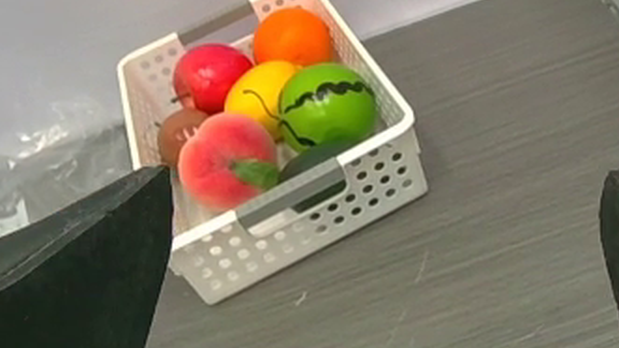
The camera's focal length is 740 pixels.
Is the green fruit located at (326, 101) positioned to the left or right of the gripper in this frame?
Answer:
left
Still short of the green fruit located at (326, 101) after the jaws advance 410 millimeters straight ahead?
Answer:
no
